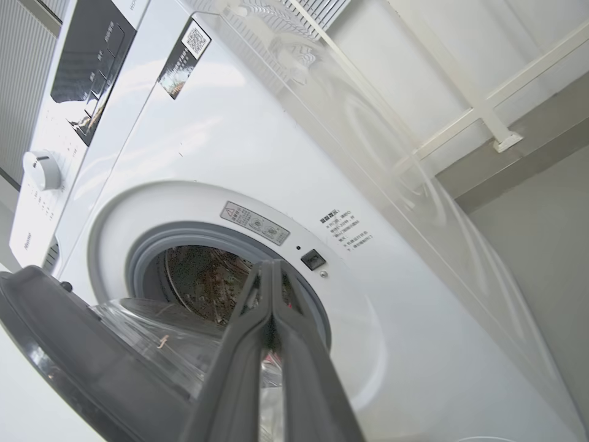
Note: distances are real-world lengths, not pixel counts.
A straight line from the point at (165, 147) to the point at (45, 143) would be 18.6 centimeters long.
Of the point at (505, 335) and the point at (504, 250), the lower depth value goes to the point at (505, 335).
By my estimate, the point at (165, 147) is 32.0 centimeters from the camera.
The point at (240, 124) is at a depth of 29.3 centimeters.
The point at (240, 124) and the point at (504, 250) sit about 83.1 centimeters from each other.
